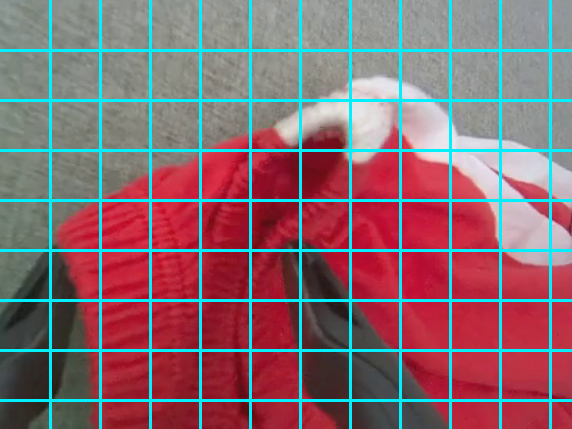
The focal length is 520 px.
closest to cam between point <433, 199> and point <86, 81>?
point <86, 81>
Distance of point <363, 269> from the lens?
0.130 m
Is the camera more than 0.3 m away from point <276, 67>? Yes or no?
no
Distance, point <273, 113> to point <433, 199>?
0.047 m
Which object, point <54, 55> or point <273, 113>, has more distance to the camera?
point <273, 113>
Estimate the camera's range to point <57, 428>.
0.097 m
